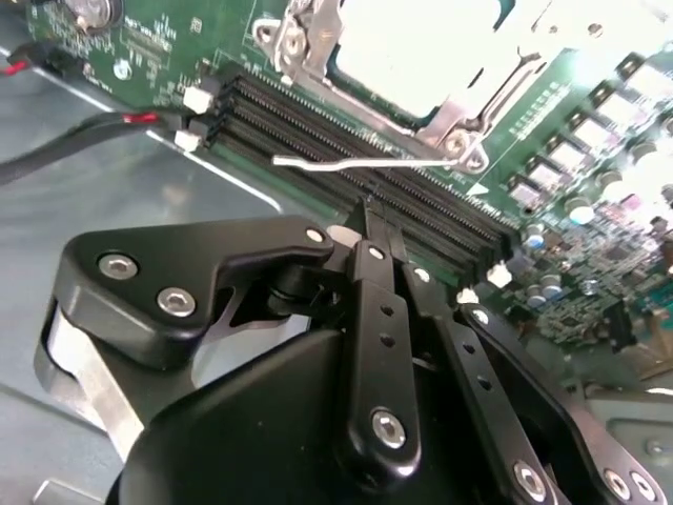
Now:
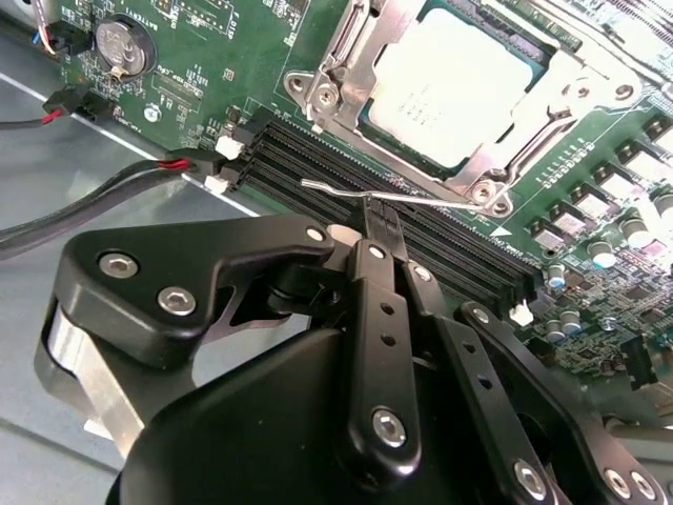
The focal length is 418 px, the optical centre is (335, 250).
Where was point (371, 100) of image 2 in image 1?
[338, 46]
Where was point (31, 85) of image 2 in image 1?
[1, 42]
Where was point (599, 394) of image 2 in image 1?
[583, 363]
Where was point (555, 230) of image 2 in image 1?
[531, 186]
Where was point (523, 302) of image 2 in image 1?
[500, 262]
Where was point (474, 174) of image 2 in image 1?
[446, 124]
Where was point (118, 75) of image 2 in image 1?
[84, 27]
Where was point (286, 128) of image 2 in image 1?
[257, 84]
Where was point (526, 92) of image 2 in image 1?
[495, 29]
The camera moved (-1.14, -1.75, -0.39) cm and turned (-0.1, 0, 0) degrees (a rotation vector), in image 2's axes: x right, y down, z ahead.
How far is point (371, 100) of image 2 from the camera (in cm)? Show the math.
Same point in image 1: (338, 46)
Lens distortion: small
Corrected for the turn = (338, 46) rotated by (0.1, 0, 0) degrees = (338, 45)
Shift in y = 45 − 100 = -55 px
Pixels from centre = 45 − 250 = -205 px
Depth = (focal length × move down − pixels from centre × move ahead) / shift = (418 × (-1.75) − (-205) × (-0.39)) / (-55) = (-731.5 − 79.95) / (-55) = -811.45 / (-55) = 14.8 cm
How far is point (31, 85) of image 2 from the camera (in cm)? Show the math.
Same point in image 1: (1, 42)
Lens distortion: small
Corrected for the turn = (1, 42) rotated by (0.1, 0, 0) degrees = (1, 41)
Shift in y = 41 − 85 = -44 px
Pixels from centre = 41 − 250 = -209 px
Depth = (focal length × move down − pixels from centre × move ahead) / shift = (418 × (-1.75) − (-209) × (-0.39)) / (-44) = (-731.5 − 81.51) / (-44) = -813.01 / (-44) = 18.5 cm
